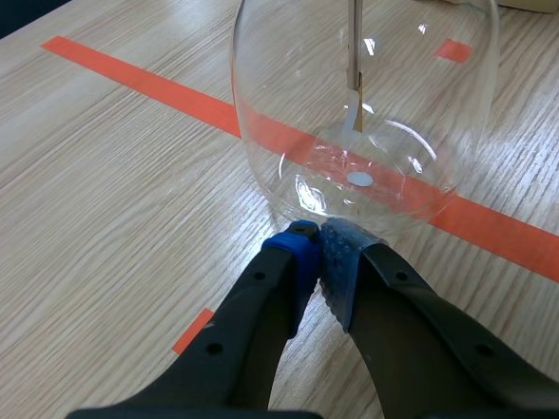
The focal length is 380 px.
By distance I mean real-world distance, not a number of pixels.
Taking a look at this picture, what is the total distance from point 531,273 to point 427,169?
0.205 ft

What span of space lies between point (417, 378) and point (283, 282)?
1.46 inches

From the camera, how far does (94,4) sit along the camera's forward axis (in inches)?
15.27

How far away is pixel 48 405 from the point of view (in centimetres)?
13.9

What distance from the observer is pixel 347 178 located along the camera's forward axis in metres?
0.179

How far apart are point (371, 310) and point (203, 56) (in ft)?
0.801

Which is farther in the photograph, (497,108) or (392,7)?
(392,7)

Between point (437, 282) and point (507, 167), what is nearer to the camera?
point (437, 282)

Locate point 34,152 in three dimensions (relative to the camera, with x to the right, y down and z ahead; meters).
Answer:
(-0.157, -0.037, 0.244)

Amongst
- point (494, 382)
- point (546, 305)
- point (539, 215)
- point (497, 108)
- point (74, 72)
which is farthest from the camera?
point (74, 72)

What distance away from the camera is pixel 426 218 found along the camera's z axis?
0.157 metres

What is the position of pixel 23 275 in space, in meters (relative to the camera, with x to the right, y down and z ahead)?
(-0.124, 0.032, 0.182)

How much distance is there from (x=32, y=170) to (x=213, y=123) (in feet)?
0.377

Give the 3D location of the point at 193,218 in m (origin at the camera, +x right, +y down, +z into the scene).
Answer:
(-0.042, 0.004, 0.183)

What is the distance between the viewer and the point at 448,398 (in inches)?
2.63

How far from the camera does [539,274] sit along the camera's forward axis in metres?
0.133

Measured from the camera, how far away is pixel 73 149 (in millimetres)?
237

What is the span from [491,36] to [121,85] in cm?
25.0

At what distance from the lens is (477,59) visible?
218 millimetres

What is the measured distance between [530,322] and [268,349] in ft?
0.319

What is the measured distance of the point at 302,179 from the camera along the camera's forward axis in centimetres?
18.4

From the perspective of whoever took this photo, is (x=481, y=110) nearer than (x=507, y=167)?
No

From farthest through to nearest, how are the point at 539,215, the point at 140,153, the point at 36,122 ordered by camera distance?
the point at 36,122 → the point at 140,153 → the point at 539,215
